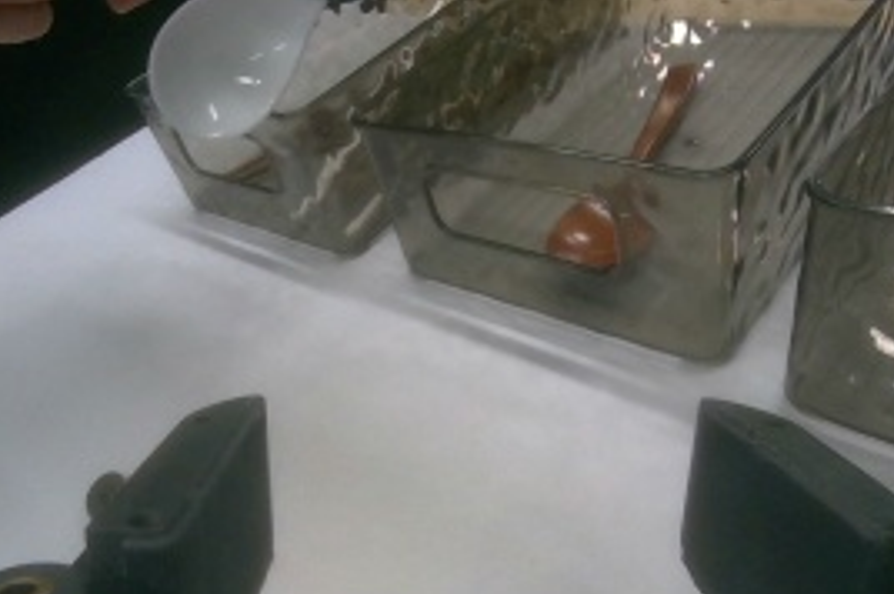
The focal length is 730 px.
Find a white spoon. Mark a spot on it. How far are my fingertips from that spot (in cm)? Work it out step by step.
Where the fingertips would meet: at (470, 439), depth ≈ 11.2 cm
White spoon: at (228, 41), depth ≈ 23.9 cm
Ahead = object depth - fingertip depth = 23.9 - 11.2 = 12.7 cm
Right of the fingertips ≈ -7.0 cm
Down from the fingertips ≈ -12.4 cm
Distance = √(ahead² + right² + down²) = √(12.7² + (-7.0)² + (-12.4)²) = 19.1 cm
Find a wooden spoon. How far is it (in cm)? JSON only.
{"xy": [582, 238], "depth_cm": 29.0}
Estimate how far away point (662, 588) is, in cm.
20.0
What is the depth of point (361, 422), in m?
0.277
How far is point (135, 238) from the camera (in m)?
0.434
